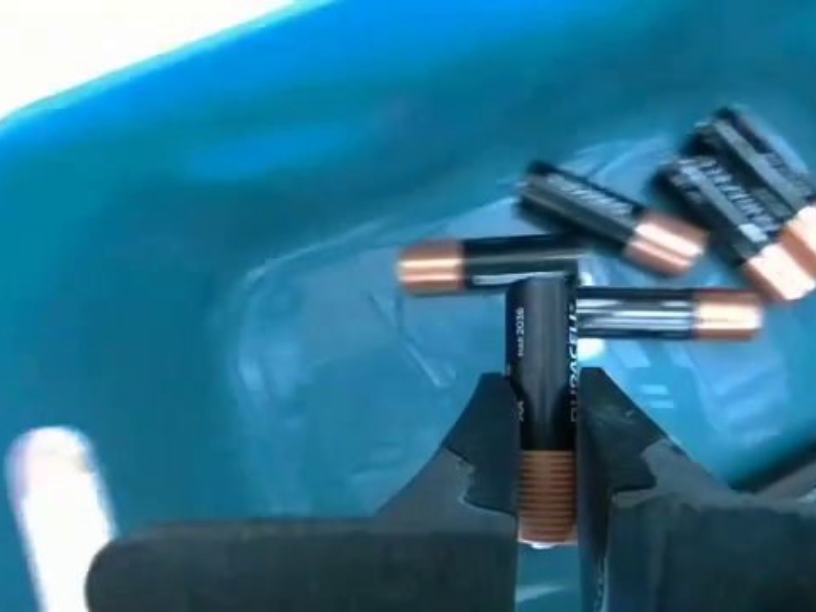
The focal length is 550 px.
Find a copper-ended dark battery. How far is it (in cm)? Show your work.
Position in the image: (657, 240)
Edge pixels: (524, 183), (695, 258)
Size in pixels = √((695 − 524)² + (258 − 183)²) = 187 px
Actual size ≈ 4.8 cm
Distance from the camera = focal length × actual size ÷ size in pixels = 550 × 4.8 ÷ 187 = 14.1 cm
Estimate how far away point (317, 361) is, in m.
0.158
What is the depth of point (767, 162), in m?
0.140
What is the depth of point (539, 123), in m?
0.131
